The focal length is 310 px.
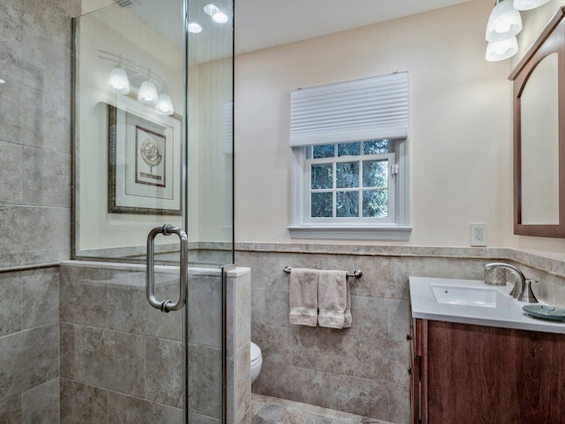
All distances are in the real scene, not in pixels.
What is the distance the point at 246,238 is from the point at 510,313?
1688mm

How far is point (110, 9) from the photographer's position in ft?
5.32

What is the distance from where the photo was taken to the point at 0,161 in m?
1.32

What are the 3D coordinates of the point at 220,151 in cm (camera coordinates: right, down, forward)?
(-30, -29, 147)

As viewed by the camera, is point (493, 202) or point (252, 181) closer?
point (493, 202)

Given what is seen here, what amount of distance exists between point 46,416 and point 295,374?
4.72 feet

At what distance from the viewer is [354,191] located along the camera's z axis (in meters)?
2.22

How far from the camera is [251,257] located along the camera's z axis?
93.1 inches

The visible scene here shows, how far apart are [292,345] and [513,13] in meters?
2.23

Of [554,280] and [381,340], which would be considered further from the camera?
[381,340]

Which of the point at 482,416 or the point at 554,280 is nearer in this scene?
the point at 482,416

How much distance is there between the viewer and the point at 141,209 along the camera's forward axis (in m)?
1.51

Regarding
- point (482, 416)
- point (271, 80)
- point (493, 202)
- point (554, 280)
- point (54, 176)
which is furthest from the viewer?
point (271, 80)

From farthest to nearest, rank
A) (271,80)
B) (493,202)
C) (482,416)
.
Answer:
(271,80) > (493,202) > (482,416)

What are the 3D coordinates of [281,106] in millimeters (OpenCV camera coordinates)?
(-14, -803, 2364)

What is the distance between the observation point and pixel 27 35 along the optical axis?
142 cm

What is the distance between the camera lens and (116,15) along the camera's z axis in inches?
63.3

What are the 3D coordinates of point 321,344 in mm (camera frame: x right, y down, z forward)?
(267, 908, 2141)

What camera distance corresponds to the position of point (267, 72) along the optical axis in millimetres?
2417

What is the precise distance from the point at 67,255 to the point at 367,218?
1.82 m

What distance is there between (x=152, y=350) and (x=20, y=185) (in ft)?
3.17

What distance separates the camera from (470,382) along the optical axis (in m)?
1.10

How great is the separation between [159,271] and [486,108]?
6.62ft
